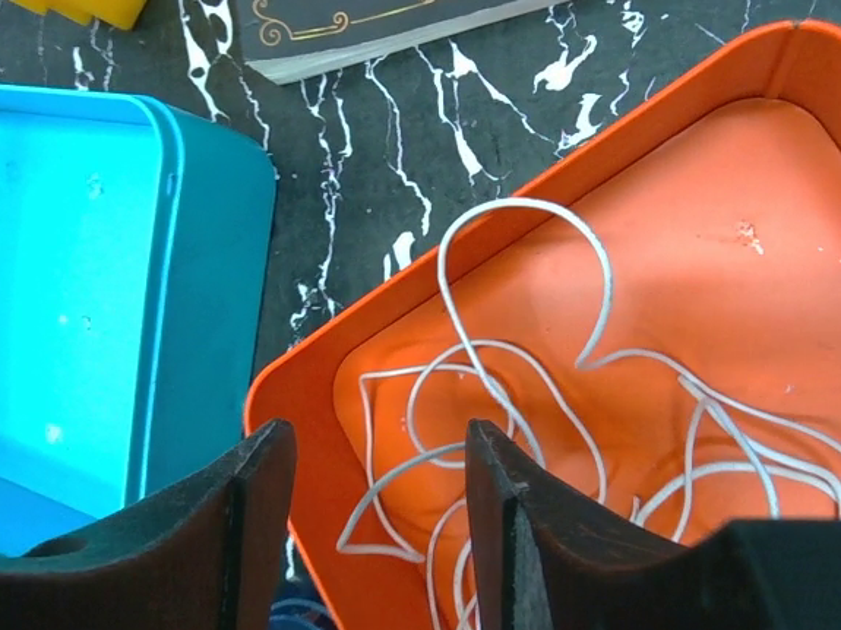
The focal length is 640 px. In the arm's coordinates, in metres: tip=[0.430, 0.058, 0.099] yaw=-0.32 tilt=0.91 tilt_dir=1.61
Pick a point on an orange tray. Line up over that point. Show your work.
Orange tray: at (824, 276)
Spot straight below the gripper: (477, 399)
Error right in the picture ≈ 0.104 m
Error up in the picture ≈ 0.039 m
Picture right, in the arm's axes = (cos(yaw), sin(yaw)) = (cos(-0.32), sin(-0.32)) = (0.949, -0.315)
Picture up, in the arm's axes = (-sin(yaw), cos(yaw)) = (0.315, 0.949)
Move = error right × picture right + error up × picture up = 0.104 × (0.949, -0.315) + 0.039 × (0.315, 0.949) = (0.111, 0.004) m
Target = tip + move = (0.430, 0.058) + (0.111, 0.004) = (0.541, 0.062) m
Length of the move = √(0.111² + 0.004²) = 0.111 m
Lined up before moving (within 0.02 m)? 0.111 ≥ 0.02, so no
